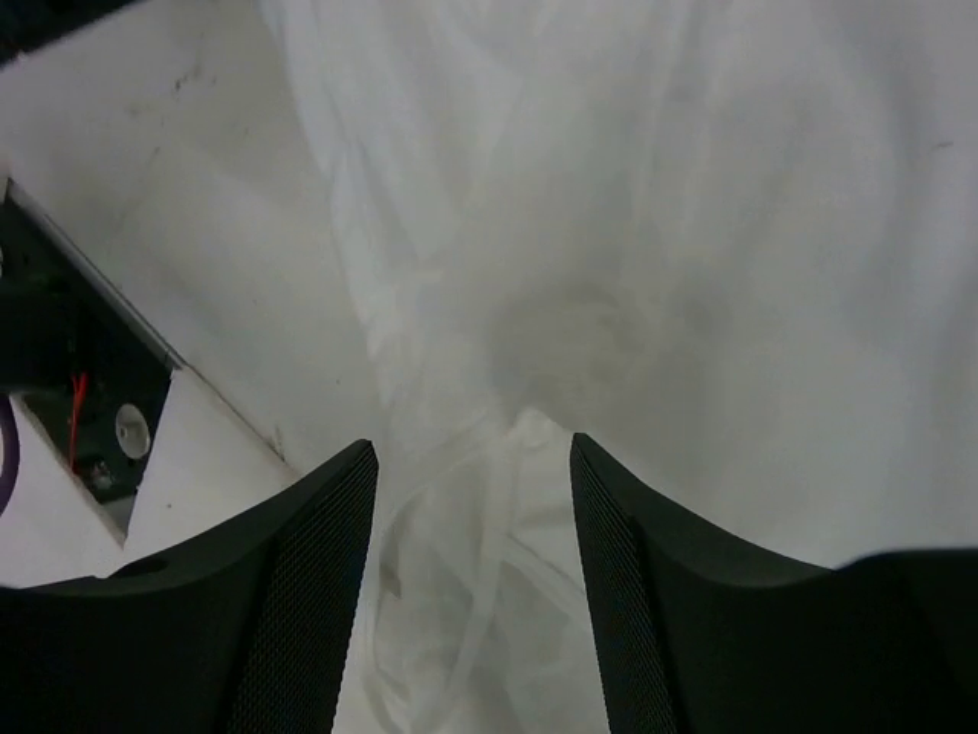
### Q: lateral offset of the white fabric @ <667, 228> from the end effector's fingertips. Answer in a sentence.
The lateral offset of the white fabric @ <667, 228> from the gripper fingertips is 0.057 m right.

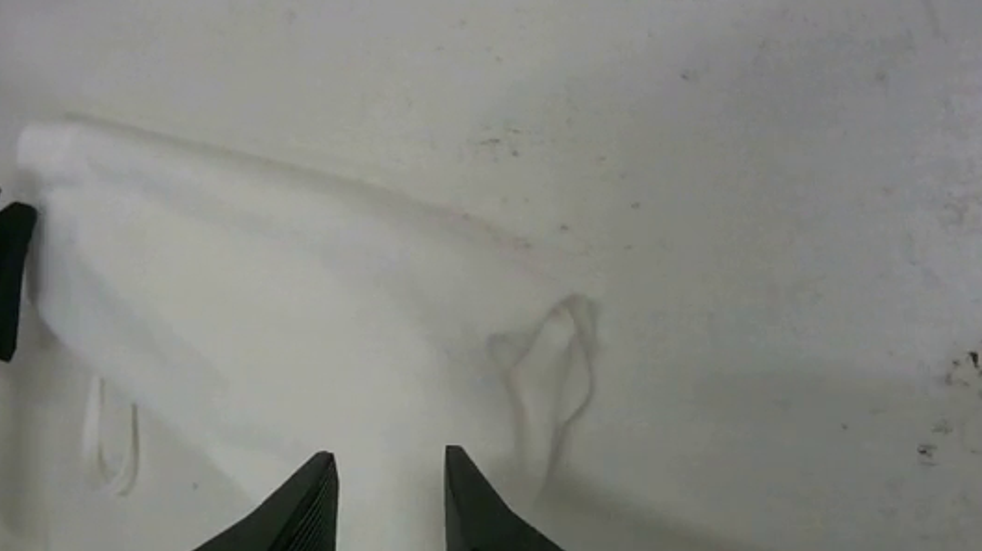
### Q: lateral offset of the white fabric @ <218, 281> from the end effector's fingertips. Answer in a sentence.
The lateral offset of the white fabric @ <218, 281> from the gripper fingertips is 0.070 m left.

